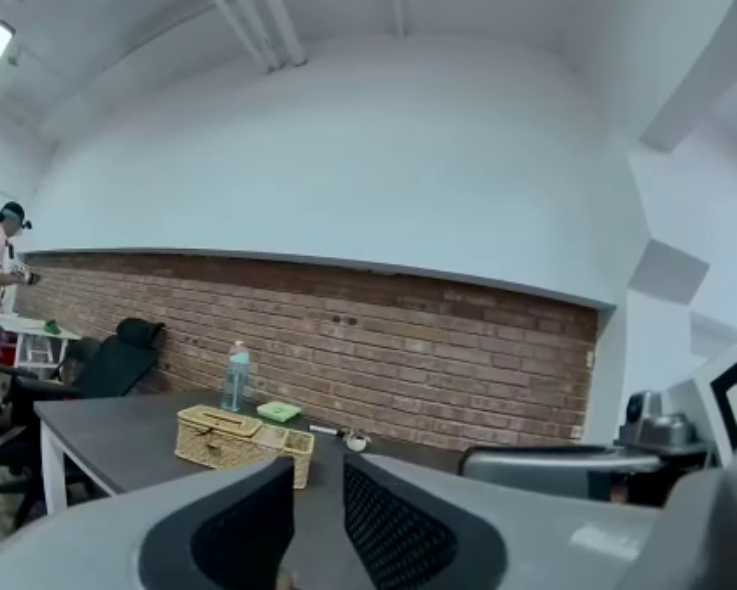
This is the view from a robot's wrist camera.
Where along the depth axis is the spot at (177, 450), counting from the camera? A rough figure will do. approx. 43 cm
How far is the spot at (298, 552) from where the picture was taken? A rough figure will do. approx. 29 cm
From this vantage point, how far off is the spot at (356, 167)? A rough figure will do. approx. 116 cm
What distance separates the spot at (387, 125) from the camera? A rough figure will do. approx. 120 cm
